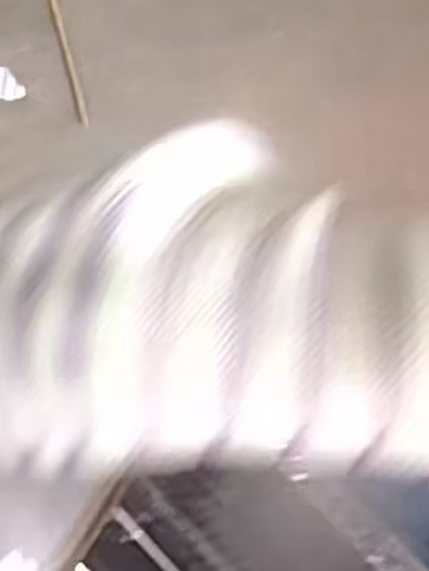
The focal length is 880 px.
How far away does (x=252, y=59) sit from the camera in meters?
1.14

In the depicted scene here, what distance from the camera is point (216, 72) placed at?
1.14 metres

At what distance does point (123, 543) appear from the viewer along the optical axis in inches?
11.15

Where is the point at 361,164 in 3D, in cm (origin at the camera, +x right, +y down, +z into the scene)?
(18.8, -15.8, 115.5)

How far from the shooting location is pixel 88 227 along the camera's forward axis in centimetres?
14.5

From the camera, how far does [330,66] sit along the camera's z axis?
1146 millimetres

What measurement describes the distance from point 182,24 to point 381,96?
27.4 centimetres

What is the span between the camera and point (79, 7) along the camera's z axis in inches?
43.91

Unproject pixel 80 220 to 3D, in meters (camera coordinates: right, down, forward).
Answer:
(-0.022, -0.011, 0.146)

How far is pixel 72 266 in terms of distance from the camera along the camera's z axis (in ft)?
0.47

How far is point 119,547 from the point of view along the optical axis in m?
0.28

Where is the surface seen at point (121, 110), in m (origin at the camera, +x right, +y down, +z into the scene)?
(-0.121, -0.229, 1.129)

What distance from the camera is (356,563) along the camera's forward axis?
0.30 meters
